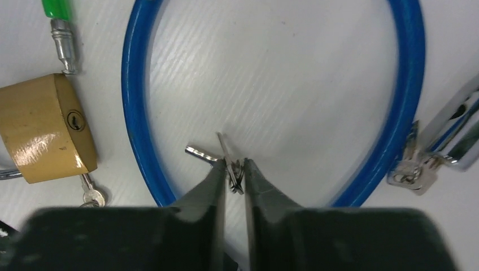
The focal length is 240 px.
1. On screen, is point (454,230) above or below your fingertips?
below
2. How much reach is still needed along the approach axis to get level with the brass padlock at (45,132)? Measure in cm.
1.8
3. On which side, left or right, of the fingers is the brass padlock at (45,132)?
left
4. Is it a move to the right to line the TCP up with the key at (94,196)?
no
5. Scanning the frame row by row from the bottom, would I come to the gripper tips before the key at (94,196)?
no
